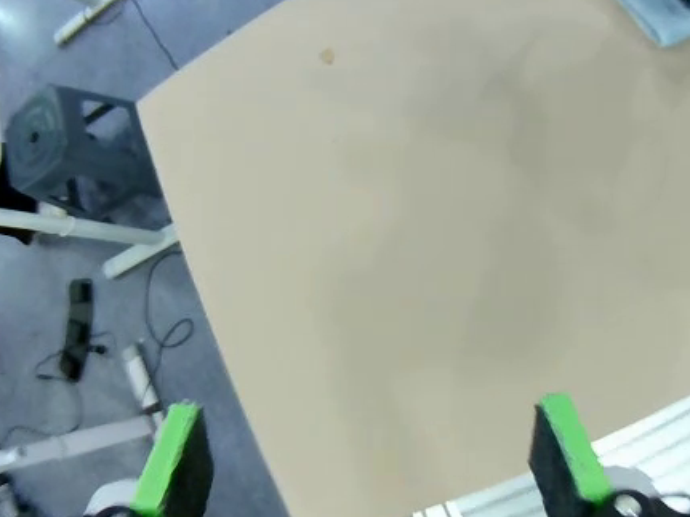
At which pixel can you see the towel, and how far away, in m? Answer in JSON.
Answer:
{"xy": [685, 4], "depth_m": 0.501}

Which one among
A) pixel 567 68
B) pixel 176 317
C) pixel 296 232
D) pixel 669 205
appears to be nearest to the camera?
pixel 669 205

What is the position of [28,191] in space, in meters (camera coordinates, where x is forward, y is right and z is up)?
(1.489, -0.909, 0.190)

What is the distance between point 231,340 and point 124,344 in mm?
1311

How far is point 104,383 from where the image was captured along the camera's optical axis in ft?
5.982

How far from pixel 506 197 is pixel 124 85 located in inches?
67.67

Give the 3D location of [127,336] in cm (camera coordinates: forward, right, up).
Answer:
(180.1, -71.2, -25.5)

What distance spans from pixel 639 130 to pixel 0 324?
7.527 feet

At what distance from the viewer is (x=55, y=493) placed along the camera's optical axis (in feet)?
6.211

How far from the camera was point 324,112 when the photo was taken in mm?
634

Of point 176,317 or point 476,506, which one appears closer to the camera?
point 476,506

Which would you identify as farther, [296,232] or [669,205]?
[296,232]

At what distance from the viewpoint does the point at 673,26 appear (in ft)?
1.663

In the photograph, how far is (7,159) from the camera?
1504mm

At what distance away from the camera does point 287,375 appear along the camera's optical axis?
0.626m

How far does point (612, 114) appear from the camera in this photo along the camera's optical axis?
52.8 cm

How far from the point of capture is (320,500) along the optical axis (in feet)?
1.973

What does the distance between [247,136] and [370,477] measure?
40.7 centimetres
